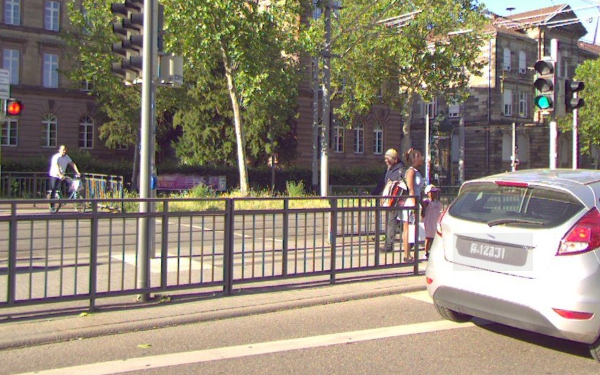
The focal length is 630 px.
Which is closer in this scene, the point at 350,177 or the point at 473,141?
the point at 350,177

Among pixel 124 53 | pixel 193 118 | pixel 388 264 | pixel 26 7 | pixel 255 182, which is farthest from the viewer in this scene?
pixel 26 7

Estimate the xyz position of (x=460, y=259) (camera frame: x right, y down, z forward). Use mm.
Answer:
(1281, 549, 5186)

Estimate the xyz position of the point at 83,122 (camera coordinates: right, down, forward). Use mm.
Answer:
(-18356, -5287, 52489)

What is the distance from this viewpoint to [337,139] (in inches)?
2044

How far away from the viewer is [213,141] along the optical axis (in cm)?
4426

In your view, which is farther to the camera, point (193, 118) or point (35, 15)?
point (35, 15)

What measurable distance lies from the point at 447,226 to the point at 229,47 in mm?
16366

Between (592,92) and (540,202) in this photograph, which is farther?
(592,92)

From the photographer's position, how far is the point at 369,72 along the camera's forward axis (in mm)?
37958

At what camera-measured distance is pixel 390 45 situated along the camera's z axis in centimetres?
3938

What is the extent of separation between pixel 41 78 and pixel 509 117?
4626 cm

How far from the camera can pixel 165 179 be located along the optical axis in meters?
30.9

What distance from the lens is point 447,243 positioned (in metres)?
5.11

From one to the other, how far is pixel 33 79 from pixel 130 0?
152 ft

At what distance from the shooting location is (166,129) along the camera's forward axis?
168 feet

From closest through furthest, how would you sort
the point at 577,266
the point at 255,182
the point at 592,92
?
the point at 577,266 < the point at 255,182 < the point at 592,92

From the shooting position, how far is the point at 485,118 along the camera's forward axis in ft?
215

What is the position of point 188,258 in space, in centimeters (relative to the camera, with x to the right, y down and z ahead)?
(-156, 95, 881)

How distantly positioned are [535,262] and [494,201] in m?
0.58

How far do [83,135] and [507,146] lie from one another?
42.7 meters

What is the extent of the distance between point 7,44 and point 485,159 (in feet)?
151

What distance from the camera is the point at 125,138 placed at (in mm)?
47662
